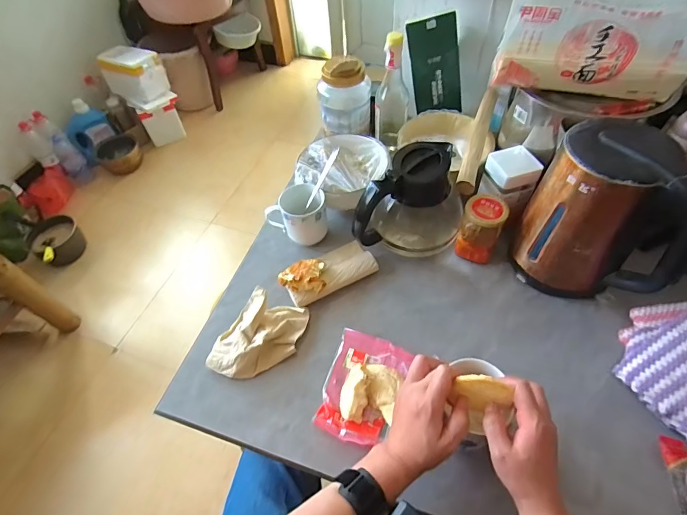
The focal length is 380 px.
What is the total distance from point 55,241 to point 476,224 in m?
1.56

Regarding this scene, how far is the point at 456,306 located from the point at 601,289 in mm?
219

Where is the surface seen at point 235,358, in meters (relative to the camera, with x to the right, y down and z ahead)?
(-0.157, 0.147, 0.558)

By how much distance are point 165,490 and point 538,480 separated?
975 mm

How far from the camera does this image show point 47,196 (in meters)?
1.63

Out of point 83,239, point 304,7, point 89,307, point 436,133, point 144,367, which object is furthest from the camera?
point 304,7

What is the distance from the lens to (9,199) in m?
1.43

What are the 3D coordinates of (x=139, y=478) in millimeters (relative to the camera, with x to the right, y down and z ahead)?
(-543, 588, 1023)

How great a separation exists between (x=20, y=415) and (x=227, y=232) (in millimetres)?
862

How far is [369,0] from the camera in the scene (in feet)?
6.67

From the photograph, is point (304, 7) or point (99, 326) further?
point (304, 7)

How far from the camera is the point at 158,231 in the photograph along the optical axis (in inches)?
62.42

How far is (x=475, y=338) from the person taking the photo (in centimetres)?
59.3

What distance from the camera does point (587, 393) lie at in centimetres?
53.4

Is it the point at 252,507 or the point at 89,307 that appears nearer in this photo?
the point at 252,507

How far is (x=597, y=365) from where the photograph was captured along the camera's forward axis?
0.56 m

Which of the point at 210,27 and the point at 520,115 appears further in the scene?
the point at 210,27

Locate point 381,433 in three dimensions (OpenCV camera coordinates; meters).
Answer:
(0.050, 0.232, 0.510)

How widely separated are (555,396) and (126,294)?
1.39m

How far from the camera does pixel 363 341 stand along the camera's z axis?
58.1 cm

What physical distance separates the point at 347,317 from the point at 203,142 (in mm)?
1667

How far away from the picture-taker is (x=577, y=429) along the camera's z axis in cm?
51.3

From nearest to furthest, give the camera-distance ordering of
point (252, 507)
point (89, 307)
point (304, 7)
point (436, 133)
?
1. point (252, 507)
2. point (436, 133)
3. point (89, 307)
4. point (304, 7)
